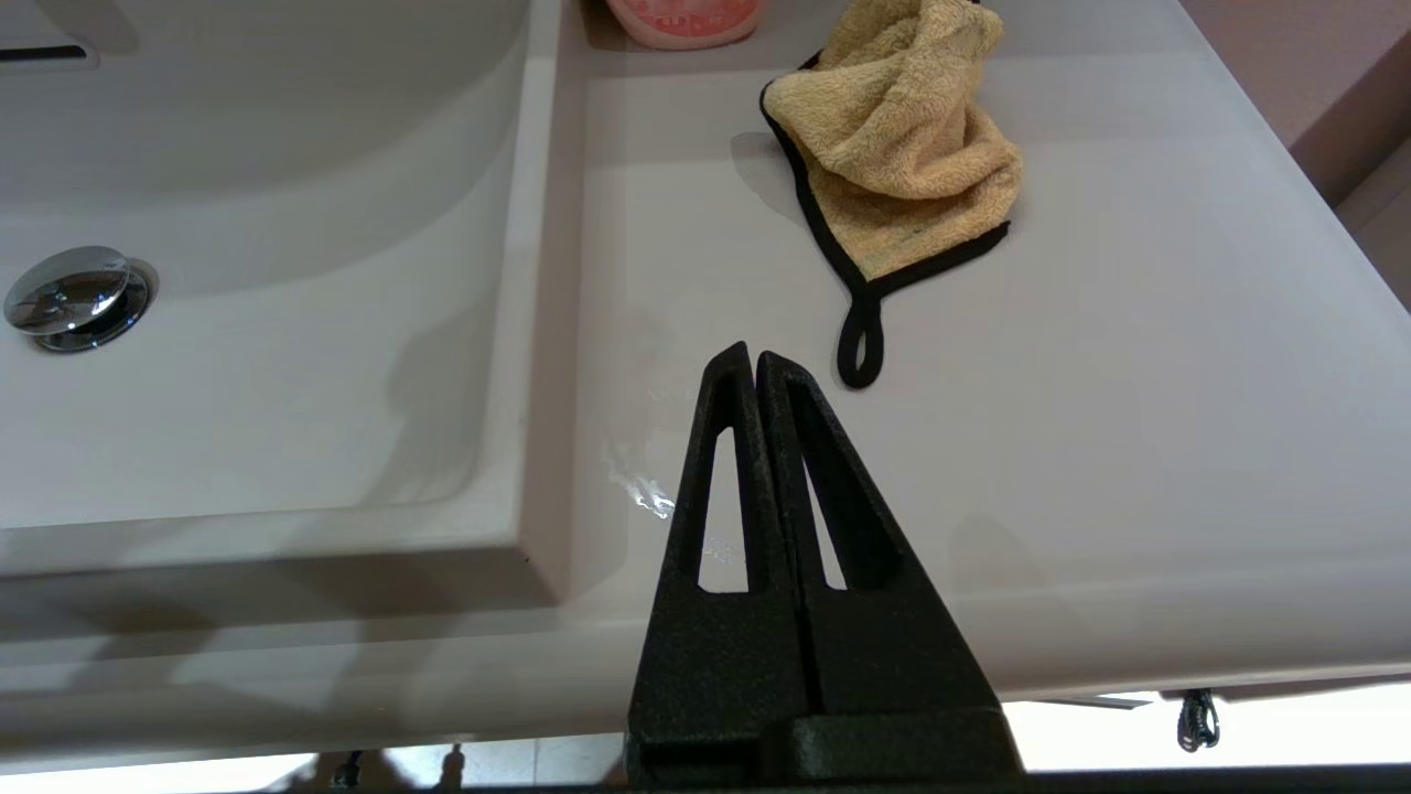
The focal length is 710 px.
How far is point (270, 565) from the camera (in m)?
0.221
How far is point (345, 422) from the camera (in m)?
0.323
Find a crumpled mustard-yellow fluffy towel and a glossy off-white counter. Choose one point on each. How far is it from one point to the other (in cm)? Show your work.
Crumpled mustard-yellow fluffy towel: pixel (900, 165), depth ~ 30.4 cm
Glossy off-white counter: pixel (1101, 440), depth ~ 28.7 cm
Gap in the image plane ~ 14.1 cm
Depth gap = 30.4 - 28.7 = 1.7 cm
Straight-line distance = sqrt(gap in the image plane**2 + depth gap**2) = sqrt(14.1**2 + 1.7**2) = 14.2 cm
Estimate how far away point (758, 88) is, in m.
0.405
